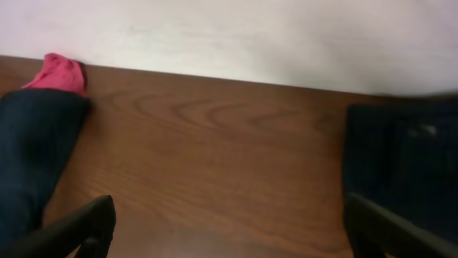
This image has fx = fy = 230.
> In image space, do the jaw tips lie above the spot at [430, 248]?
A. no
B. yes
B
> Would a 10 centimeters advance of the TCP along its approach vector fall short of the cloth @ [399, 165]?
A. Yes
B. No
A
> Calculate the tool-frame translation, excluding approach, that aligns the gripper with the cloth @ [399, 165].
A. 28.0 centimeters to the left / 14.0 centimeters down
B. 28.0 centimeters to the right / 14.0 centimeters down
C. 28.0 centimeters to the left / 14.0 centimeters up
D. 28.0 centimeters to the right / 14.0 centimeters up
B
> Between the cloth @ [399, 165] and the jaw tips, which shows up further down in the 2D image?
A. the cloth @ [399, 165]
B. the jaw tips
B
